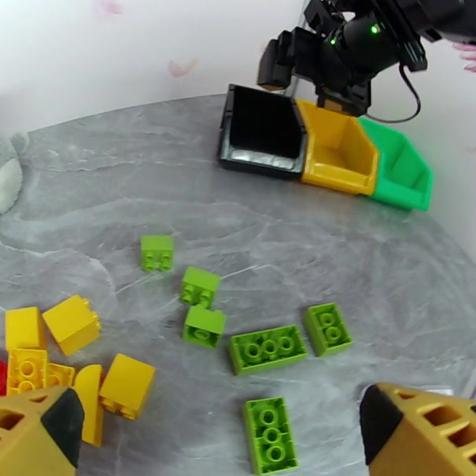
- Could you estimate how far the long green brick is from the fingertips of the gripper, in cm?
- Close to 17.4 cm.
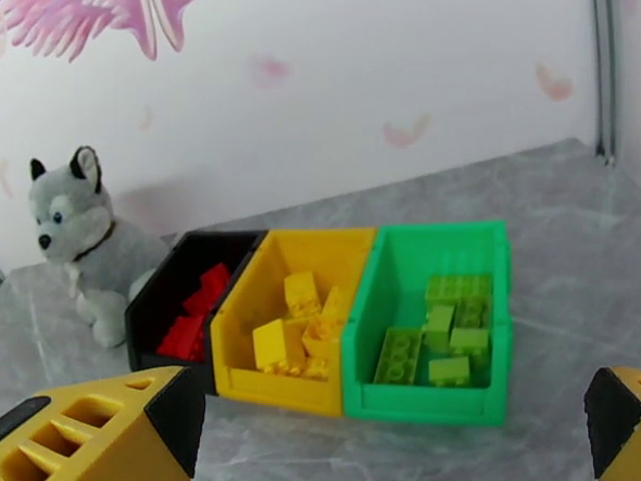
- Could you estimate how far the black container at [147, 317] is from the fingertips of the gripper, in cm?
- Close to 42.1 cm.
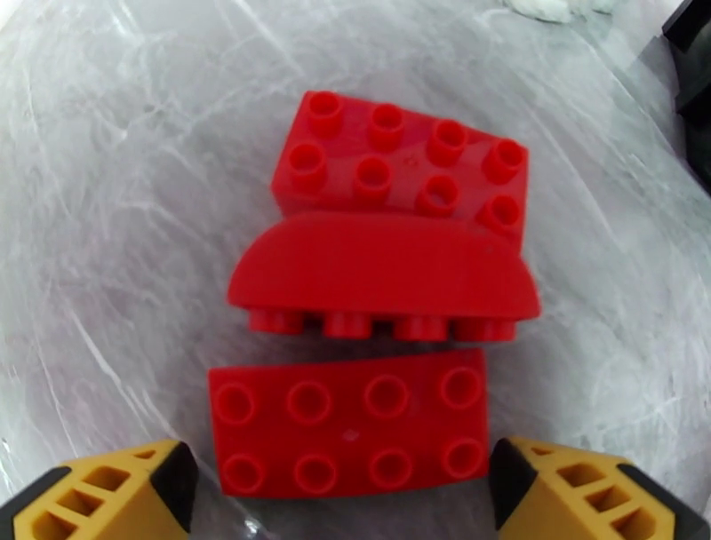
- Could you estimate how far the studded brick at [404, 164] is from the fingertips of the gripper, in cm?
- Close to 7.6 cm.
